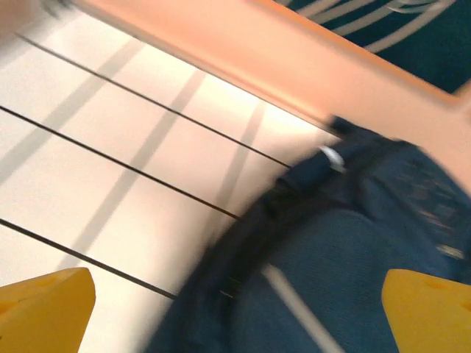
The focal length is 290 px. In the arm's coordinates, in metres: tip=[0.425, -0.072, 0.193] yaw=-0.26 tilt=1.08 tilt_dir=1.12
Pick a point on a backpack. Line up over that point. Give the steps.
Backpack: pixel (353, 250)
Spot straight below the gripper: (166, 333)
Gap right in the image: about 0.132 m
Gap up in the image: about 0.058 m
Image right, in the arm's axes = (cos(yaw), sin(yaw)) = (cos(-0.26), sin(-0.26)) = (0.966, -0.257)
Image up, in the arm's axes = (-sin(yaw), cos(yaw)) = (0.257, 0.966)
Move = gap right * image right + gap up * image up = 0.132 * (0.966, -0.257) + 0.058 * (0.257, 0.966) = (0.142, 0.022) m
New position = tip + move = (0.425, -0.072) + (0.142, 0.022) = (0.567, -0.050) m
Length of the move = sqrt(0.142^2 + 0.022^2) = 0.144 m
Lined up already (within 0.02 m)? 0.144 >= 0.02, so no
